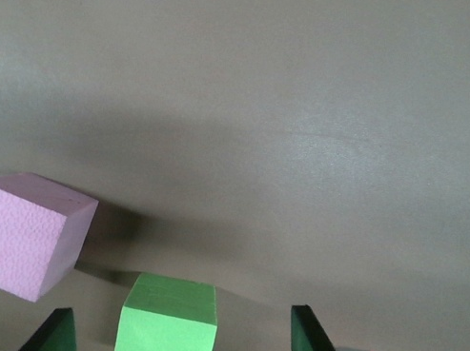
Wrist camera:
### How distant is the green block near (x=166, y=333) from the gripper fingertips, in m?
0.078 m

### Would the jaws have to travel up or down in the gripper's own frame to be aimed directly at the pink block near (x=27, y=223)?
up

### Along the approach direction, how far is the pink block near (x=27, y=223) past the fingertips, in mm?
64 mm

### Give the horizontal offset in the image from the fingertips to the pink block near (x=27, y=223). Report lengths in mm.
left 99 mm

